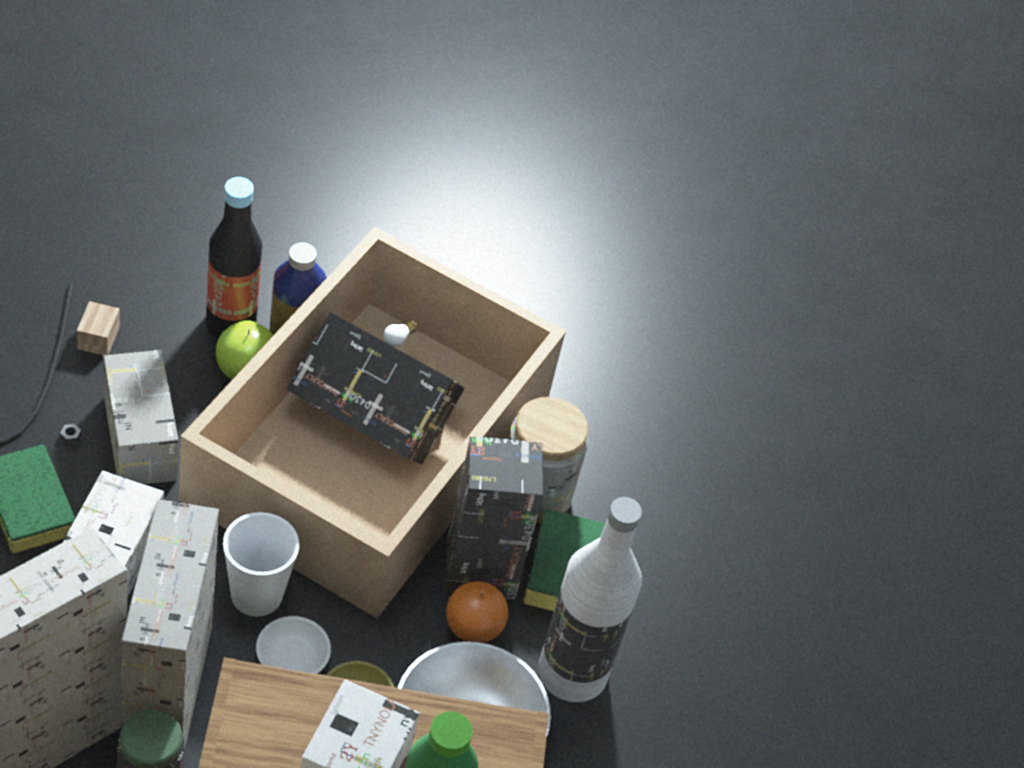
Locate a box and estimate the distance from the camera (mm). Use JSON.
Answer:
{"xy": [140, 417], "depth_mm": 2207}

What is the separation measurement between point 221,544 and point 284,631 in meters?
0.13

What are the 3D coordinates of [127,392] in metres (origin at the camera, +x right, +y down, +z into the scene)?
(-0.421, 0.009, 2.226)

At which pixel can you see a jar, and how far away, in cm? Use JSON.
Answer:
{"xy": [151, 741], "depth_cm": 191.9}

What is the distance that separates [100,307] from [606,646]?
72.9cm

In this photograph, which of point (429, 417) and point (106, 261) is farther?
point (106, 261)

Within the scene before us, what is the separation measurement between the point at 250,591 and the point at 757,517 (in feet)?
1.98

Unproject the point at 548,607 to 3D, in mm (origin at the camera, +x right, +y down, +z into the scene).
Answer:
(40, 244, 2215)

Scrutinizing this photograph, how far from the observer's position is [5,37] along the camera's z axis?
104.35 inches

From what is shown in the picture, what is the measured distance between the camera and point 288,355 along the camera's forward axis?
228.4 cm

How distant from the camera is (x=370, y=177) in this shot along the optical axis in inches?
101.94

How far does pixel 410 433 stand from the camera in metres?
2.25

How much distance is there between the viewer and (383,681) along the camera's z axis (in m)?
2.12

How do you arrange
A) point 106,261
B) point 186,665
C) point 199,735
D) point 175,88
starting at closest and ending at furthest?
point 186,665 → point 199,735 → point 106,261 → point 175,88

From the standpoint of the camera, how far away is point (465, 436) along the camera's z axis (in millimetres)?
2348

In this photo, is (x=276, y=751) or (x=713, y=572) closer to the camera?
(x=276, y=751)

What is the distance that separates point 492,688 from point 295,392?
40.8cm

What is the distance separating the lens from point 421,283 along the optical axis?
237.5cm

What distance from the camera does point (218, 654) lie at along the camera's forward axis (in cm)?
212.5
